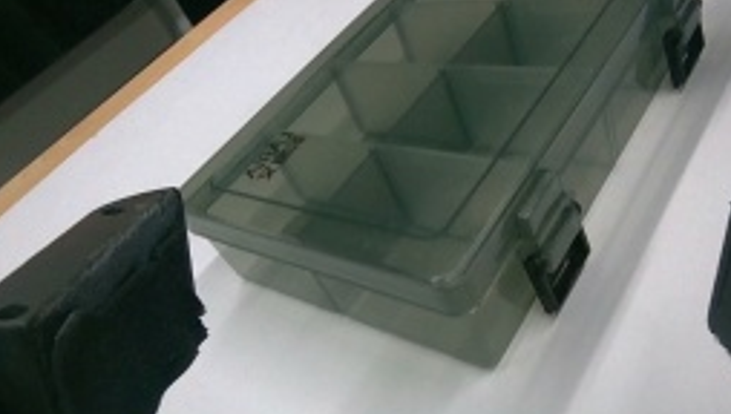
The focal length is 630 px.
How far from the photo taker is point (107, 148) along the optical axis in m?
0.425

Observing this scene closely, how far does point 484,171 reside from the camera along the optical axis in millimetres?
185

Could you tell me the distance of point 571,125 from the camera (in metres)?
0.190

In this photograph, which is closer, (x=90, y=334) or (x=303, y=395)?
(x=90, y=334)

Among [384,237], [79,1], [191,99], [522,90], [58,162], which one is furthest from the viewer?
[79,1]

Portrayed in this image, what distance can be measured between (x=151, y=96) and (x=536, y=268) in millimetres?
365

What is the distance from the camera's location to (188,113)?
417mm

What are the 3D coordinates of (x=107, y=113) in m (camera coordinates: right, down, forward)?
(-0.210, -0.076, 0.532)

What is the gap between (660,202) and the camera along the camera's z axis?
0.682ft

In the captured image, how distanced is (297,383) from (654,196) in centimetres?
13.9

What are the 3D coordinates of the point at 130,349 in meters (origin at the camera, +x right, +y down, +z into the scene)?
(-0.031, 0.019, 0.083)

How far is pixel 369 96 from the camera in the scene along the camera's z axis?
0.285 metres

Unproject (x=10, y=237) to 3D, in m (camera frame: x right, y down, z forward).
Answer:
(-0.211, 0.019, 0.385)

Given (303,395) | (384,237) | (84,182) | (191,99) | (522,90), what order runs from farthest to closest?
(191,99)
(84,182)
(522,90)
(303,395)
(384,237)

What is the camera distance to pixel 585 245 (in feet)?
0.636

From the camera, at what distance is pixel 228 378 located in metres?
0.228

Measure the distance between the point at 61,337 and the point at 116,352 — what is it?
0.036ft

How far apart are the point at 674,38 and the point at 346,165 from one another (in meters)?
0.133

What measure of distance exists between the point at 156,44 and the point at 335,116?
183.0 centimetres

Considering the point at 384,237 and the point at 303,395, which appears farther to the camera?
the point at 303,395

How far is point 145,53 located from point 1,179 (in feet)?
1.811

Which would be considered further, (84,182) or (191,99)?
(191,99)

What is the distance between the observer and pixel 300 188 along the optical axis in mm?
217
